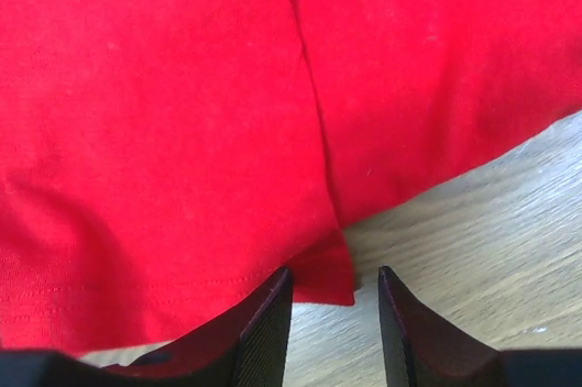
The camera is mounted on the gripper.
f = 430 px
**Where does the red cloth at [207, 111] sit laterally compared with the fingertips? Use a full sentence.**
The arm's lateral step to align the jaws with the red cloth is 38 mm left.

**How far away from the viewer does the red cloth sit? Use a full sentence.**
Measured from the camera, the red cloth is 133 mm away.

